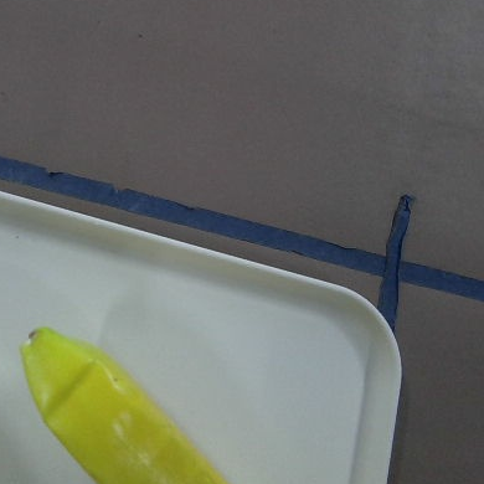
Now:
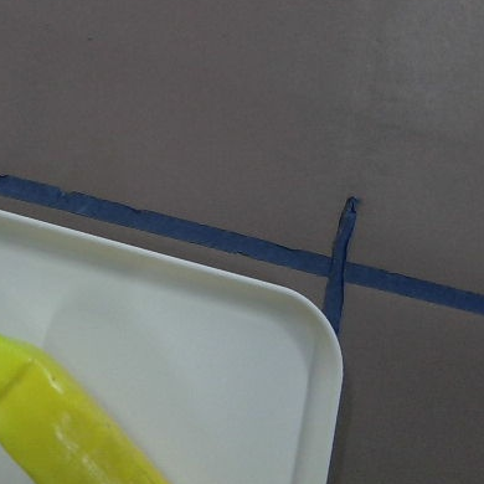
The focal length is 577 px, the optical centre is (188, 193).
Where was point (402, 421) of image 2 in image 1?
[460, 423]
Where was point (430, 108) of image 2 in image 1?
[483, 105]
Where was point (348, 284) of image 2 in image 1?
[402, 283]
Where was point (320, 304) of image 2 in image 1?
[376, 303]
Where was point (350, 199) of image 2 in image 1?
[403, 197]
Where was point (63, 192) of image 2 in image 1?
[116, 190]
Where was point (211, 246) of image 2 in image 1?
[264, 244]
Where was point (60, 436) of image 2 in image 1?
[123, 435]
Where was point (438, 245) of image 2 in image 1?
out of view
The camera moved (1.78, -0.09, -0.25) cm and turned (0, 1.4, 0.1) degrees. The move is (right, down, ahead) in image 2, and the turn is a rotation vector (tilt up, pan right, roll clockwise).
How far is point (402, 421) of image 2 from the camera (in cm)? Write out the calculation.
Match in image 1: (460, 423)
Lens distortion: small
With the camera's turn undone = (460, 423) rotated by (0, -1.4, -0.1) degrees = (443, 420)
Disparity in x = 443 − 402 = 41 px
Pixels from centre = 443 − 188 = 255 px
Depth = (focal length × move right − pixels from centre × move ahead) ÷ disparity = (577 × 1.78 − 255 × (-0.25)) ÷ 41 = (1027.06 − (-63.75)) ÷ 41 = 1090.81 ÷ 41 = 26.6 cm
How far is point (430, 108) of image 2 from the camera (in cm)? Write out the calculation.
Match in image 1: (483, 105)
Lens distortion: small
With the camera's turn undone = (483, 105) rotated by (0, -1.4, -0.1) degrees = (465, 106)
Disparity in x = 465 − 430 = 35 px
Pixels from centre = 465 − 188 = 277 px
Depth = (focal length × move right − pixels from centre × move ahead) ÷ disparity = (577 × 1.78 − 277 × (-0.25)) ÷ 35 = (1027.06 − (-69.25)) ÷ 35 = 1096.31 ÷ 35 = 31.3 cm
